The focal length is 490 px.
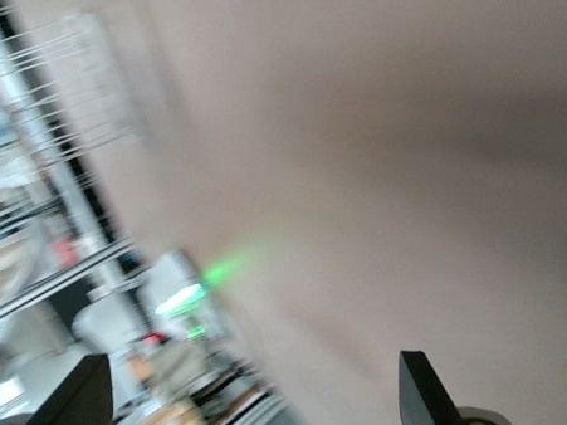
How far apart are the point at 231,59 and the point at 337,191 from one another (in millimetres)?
170

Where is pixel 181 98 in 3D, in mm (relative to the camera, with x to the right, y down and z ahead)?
(-135, -152, 641)

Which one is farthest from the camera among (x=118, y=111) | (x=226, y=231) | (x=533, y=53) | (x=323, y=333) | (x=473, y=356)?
(x=118, y=111)

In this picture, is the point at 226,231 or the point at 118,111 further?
the point at 118,111

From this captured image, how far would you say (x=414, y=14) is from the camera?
0.28 metres

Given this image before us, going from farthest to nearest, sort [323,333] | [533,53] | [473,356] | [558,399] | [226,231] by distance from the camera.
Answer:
[226,231], [323,333], [473,356], [558,399], [533,53]

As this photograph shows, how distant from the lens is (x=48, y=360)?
0.94 metres

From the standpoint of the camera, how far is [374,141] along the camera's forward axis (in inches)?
14.29

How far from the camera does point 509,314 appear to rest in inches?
13.30

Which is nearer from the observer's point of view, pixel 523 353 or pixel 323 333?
pixel 523 353

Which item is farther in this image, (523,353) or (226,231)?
(226,231)

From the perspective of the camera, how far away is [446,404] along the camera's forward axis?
11.9 cm

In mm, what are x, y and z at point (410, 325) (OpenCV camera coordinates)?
(117, 103, 453)

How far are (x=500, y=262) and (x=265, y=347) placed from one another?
656mm

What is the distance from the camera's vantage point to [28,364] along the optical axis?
927 mm

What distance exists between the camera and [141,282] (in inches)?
43.68

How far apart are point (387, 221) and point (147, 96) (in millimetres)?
499

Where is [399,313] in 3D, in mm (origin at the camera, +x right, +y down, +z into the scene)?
(108, 94, 460)

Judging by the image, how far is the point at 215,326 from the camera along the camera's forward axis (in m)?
1.17

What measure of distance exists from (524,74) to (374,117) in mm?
123

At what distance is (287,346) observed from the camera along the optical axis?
80.8cm

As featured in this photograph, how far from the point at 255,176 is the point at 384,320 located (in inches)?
8.43

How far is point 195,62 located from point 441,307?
14.56 inches
